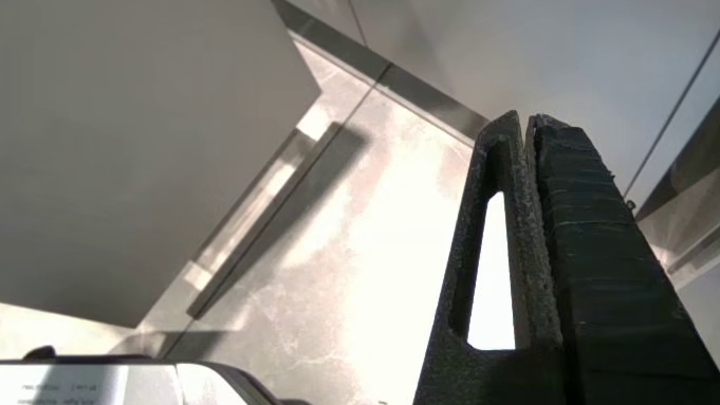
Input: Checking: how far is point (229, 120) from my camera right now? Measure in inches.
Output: ~25.5 inches
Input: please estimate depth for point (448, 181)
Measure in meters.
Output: ~0.817 meters
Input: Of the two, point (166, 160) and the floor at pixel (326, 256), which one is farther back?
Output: the floor at pixel (326, 256)
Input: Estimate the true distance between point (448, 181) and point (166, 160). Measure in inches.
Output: ~13.5 inches
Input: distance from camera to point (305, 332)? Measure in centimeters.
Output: ~80.3 centimeters
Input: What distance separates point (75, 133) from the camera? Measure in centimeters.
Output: ~49.5 centimeters
